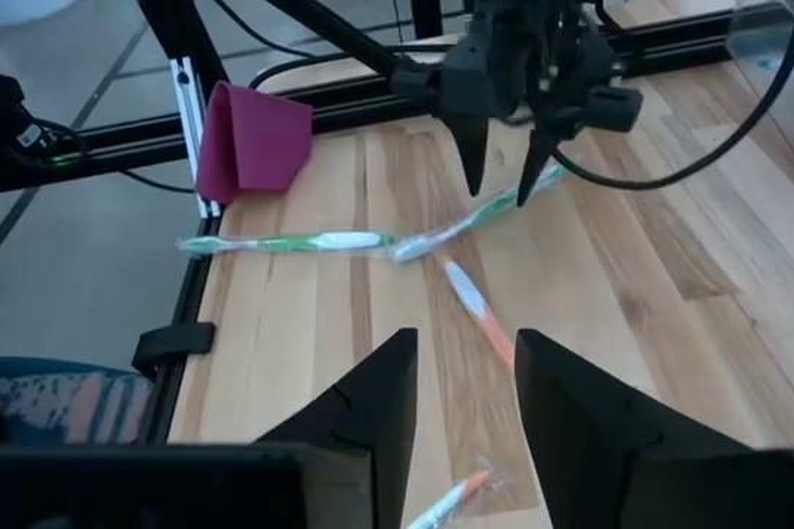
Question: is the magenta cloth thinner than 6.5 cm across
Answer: no

